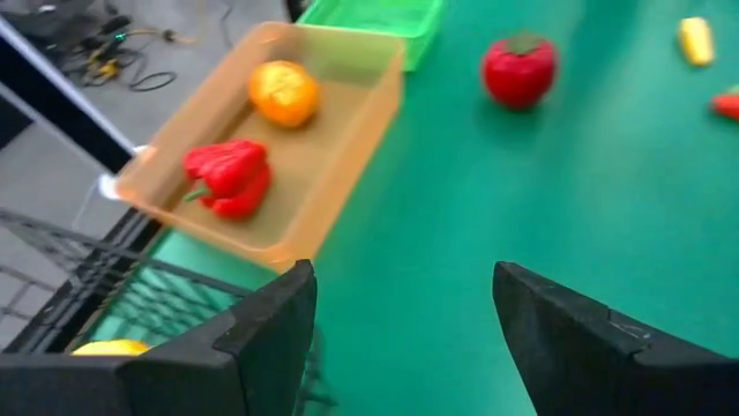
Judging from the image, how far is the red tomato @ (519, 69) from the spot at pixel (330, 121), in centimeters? 19.8 cm
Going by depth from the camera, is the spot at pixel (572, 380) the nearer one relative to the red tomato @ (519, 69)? yep
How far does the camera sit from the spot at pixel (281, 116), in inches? 15.3 in
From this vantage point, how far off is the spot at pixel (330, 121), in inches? 16.4 in
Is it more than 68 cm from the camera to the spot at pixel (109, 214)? yep
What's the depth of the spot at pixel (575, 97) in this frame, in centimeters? 37.5 cm
